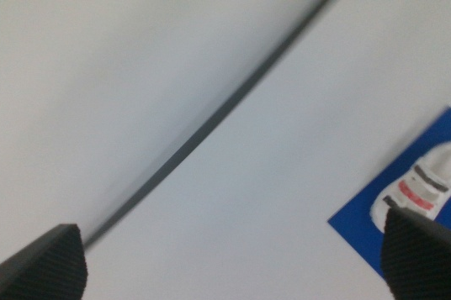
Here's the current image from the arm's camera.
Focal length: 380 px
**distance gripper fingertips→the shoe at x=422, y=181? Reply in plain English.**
I estimate 14.8 in.

